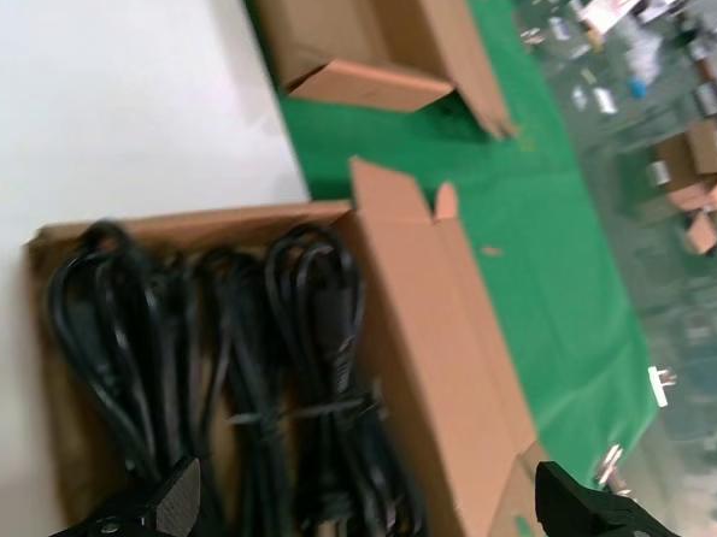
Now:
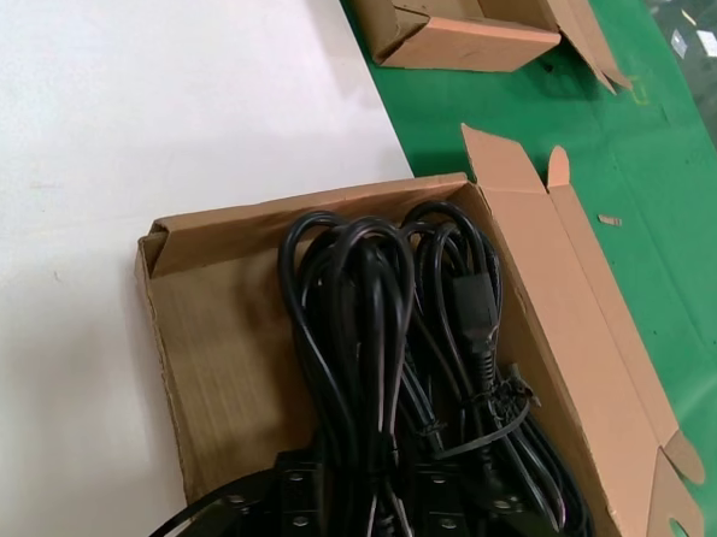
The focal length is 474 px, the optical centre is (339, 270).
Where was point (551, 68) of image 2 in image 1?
[449, 112]
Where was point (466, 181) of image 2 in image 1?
[350, 208]
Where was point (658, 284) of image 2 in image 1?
[529, 310]
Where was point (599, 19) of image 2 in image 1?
[496, 73]
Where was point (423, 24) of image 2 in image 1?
[325, 64]
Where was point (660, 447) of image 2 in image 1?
[517, 455]
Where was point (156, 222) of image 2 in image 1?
[40, 229]
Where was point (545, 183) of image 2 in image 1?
[433, 214]
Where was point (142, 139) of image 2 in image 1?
[38, 147]
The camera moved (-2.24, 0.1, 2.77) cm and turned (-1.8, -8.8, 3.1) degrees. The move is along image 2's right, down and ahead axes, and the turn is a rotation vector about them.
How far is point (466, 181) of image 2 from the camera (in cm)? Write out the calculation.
Match in image 1: (350, 208)
Lens distortion: small
Without the rotation = (350, 208) rotated by (1.8, 8.8, -3.1) degrees = (420, 189)
Shift in x = 420 − 466 = -46 px
Pixels from centre = 420 − 339 = 81 px
Depth = (focal length × move right − pixels from centre × move ahead) ÷ shift = (474 × (-2.24) − 81 × 2.77) ÷ (-46) = (-1061.76 − 224.37) ÷ (-46) = -1286.13 ÷ (-46) = 28.0 cm
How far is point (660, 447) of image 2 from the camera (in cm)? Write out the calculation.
Match in image 1: (517, 455)
Lens distortion: small
Without the rotation = (517, 455) rotated by (1.8, 8.8, -3.1) degrees = (613, 439)
Shift in x = 613 − 660 = -47 px
Pixels from centre = 613 − 339 = 274 px
Depth = (focal length × move right − pixels from centre × move ahead) ÷ shift = (474 × (-2.24) − 274 × 2.77) ÷ (-47) = (-1061.76 − 758.98) ÷ (-47) = -1820.74 ÷ (-47) = 38.7 cm
